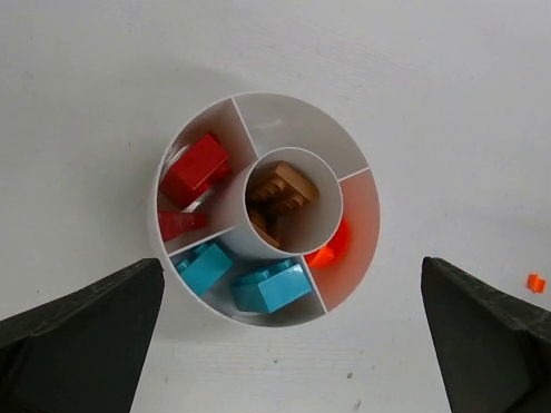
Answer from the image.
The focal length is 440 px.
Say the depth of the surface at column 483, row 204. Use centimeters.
45.7
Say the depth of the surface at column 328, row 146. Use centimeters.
30.2
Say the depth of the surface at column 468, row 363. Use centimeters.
10.4
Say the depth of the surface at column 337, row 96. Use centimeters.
40.9
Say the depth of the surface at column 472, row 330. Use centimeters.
10.1
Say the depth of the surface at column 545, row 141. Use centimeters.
51.1
